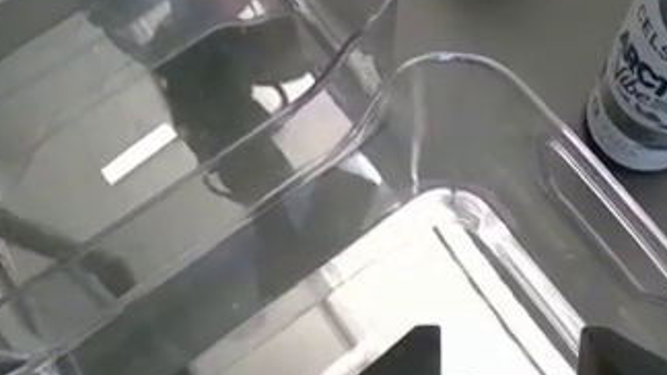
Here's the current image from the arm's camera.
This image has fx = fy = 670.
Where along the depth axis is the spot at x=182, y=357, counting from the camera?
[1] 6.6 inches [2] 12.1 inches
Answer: 2
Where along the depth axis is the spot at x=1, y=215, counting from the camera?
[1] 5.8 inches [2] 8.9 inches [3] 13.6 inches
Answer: 3
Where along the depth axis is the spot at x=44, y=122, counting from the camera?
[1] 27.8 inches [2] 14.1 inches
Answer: 2
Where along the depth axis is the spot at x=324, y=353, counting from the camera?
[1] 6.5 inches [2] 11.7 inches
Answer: 2
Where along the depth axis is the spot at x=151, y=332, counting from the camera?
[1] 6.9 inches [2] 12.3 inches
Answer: 2
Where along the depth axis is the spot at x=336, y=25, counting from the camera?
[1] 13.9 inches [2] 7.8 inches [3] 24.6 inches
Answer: 1
